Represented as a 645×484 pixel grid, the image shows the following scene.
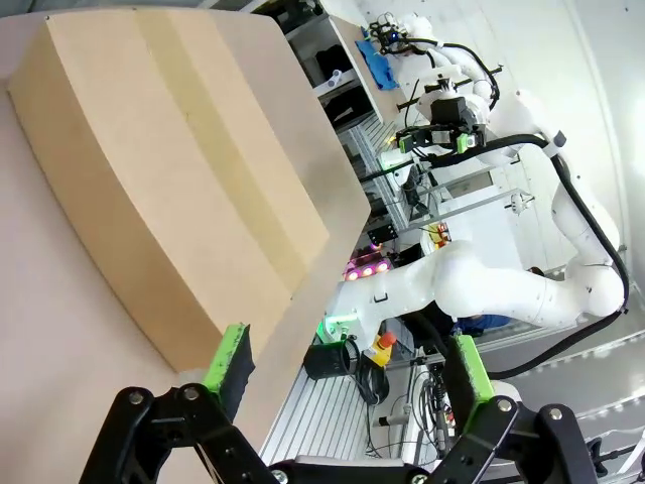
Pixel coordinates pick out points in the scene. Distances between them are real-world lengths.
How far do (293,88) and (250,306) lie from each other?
0.650 m

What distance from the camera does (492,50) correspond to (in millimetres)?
2546

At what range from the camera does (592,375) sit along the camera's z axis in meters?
2.278

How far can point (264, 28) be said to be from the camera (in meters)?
0.769

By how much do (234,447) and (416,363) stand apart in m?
1.095

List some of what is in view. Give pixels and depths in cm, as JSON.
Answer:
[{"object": "box", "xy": [190, 191], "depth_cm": 29.9}]

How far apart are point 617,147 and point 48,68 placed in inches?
155.22

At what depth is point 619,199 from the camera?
283.4cm

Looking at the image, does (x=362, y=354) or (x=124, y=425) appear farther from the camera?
(x=362, y=354)

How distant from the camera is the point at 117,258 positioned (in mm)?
283

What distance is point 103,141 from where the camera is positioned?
0.755 feet

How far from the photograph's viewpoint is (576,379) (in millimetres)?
2342

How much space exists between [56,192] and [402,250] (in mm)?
2034

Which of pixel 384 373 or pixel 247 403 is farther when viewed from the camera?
pixel 384 373

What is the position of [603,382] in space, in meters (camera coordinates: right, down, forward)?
(2.246, 1.081, 2.164)

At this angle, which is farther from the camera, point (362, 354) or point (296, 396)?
point (362, 354)

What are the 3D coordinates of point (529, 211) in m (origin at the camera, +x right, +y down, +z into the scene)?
(2.001, -0.352, 3.141)

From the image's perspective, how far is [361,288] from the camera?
856 millimetres
